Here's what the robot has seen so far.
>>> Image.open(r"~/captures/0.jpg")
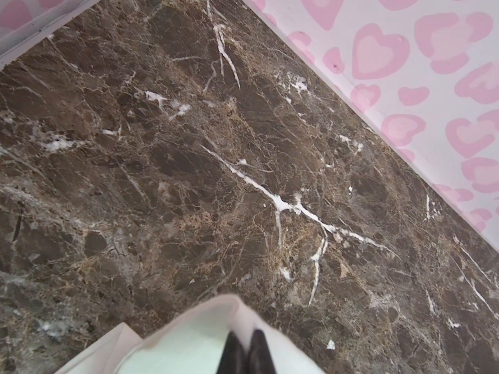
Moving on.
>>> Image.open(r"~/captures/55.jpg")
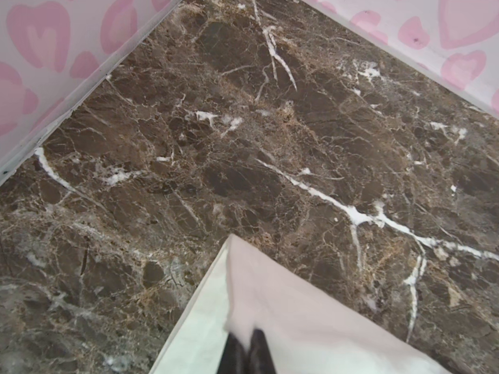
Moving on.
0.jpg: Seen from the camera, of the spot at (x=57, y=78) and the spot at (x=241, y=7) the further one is the spot at (x=241, y=7).
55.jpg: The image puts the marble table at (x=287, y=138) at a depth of 260 millimetres.
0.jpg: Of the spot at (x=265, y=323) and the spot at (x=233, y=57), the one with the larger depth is the spot at (x=233, y=57).
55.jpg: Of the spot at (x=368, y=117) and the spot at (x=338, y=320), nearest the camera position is the spot at (x=338, y=320).
